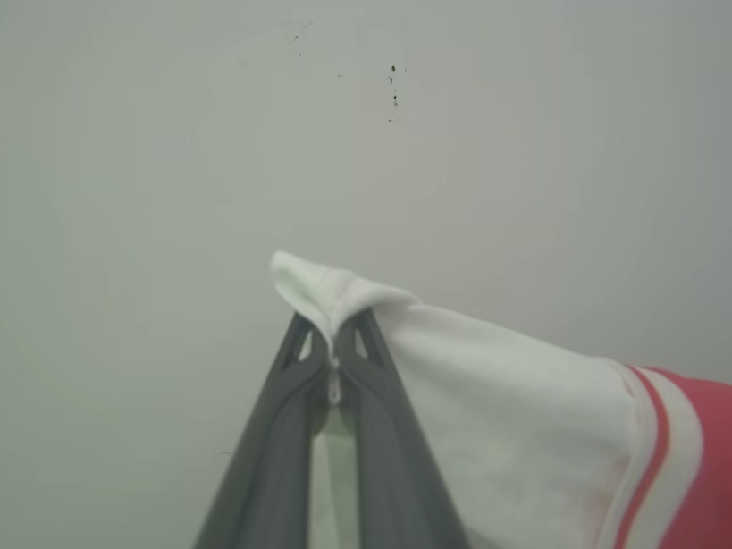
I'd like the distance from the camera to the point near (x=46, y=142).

Measured from the camera, the point near (x=46, y=142) is 0.370 meters away.

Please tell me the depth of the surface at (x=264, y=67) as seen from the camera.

From the lens, the surface at (x=264, y=67) is about 0.387 meters away.

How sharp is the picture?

It is rather soft and hazy, with the gripper and fabric a bit blurred.

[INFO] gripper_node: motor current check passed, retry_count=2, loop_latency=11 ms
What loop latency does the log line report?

11 ms

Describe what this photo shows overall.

A dark two-fingered gripper reaches up from the bottom of the view and pinches a piece of white fabric. The fabric extends to the right, where it has red and white stripes and a red area. Behind it is a plain, pale grey surface with a few small dark marks near the top.

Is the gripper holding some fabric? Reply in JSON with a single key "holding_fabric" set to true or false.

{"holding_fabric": true}

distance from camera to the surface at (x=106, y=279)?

The surface at (x=106, y=279) appears at a camera distance of 0.401 meters.

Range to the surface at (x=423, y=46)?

By my estimate, the surface at (x=423, y=46) is 0.405 meters from the camera.

